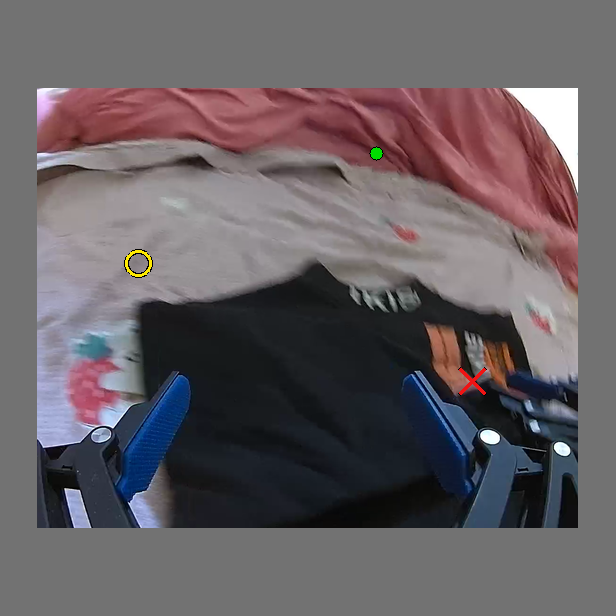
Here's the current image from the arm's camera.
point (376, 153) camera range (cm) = 54
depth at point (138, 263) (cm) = 22
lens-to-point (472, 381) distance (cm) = 23
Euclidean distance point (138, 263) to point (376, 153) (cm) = 52
